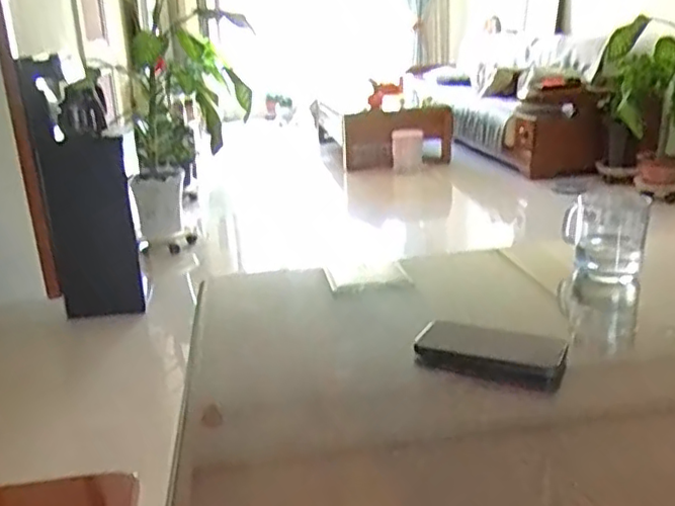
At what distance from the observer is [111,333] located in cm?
248.8

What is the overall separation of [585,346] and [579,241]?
15.6cm

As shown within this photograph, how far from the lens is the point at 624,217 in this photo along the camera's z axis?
84.0 cm

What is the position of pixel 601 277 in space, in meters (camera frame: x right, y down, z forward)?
(0.346, 0.033, 0.867)

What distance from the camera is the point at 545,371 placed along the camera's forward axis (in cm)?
64.1

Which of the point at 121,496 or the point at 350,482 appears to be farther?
the point at 121,496

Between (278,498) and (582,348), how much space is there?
0.491 meters

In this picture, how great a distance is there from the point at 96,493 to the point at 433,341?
553 mm

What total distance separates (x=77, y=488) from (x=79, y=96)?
1950 mm

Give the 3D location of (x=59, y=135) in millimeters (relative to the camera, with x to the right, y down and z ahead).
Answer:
(-1057, -448, 2513)

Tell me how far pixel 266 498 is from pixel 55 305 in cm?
191.2

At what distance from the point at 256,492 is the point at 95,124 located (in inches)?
86.35

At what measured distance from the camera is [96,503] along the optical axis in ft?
3.066

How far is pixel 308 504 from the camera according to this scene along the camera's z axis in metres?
0.700

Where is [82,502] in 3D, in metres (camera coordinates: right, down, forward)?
(-0.360, 0.352, 0.933)

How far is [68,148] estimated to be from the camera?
2.597 metres

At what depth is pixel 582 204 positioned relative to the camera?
87.1 cm

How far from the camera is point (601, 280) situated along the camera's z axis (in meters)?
0.866
